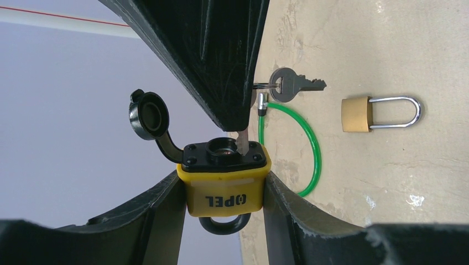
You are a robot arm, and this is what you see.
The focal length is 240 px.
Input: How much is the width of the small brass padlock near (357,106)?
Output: 5 cm
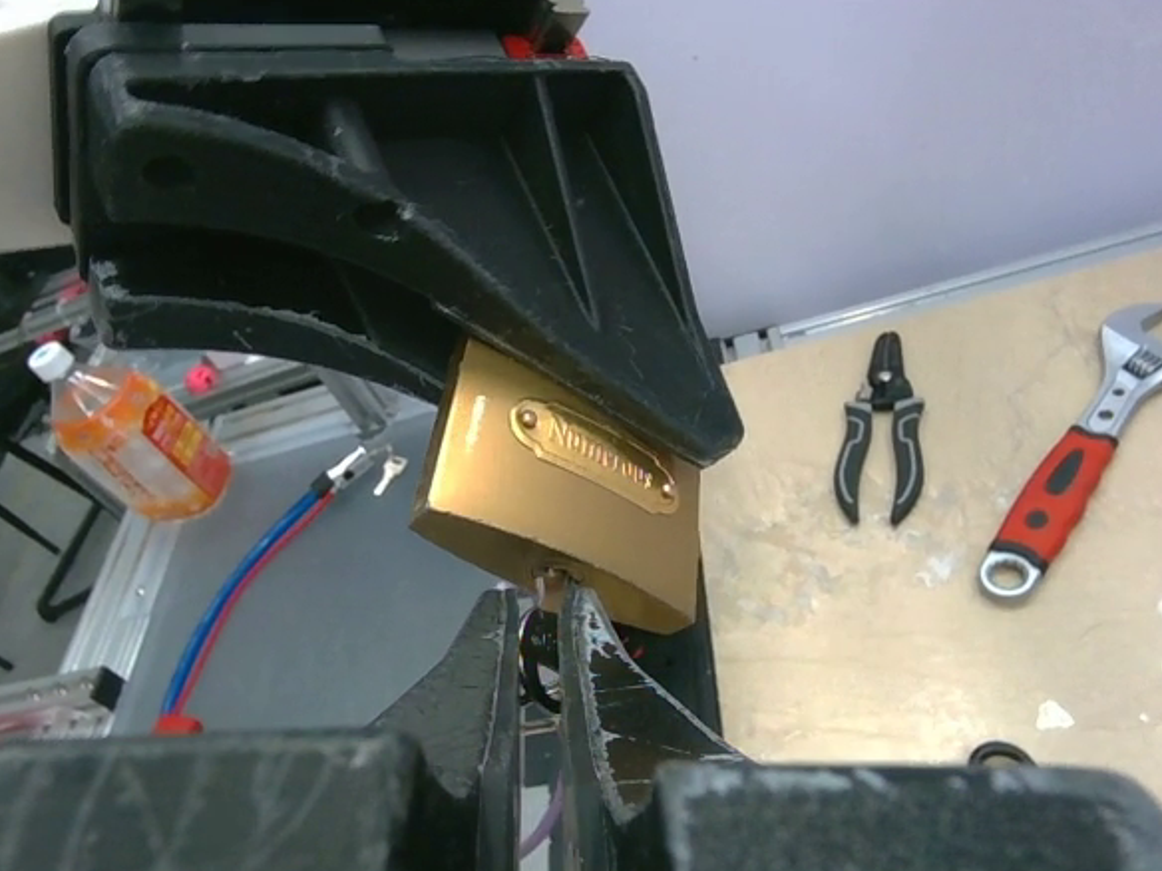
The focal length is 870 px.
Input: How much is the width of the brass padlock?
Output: 3 cm
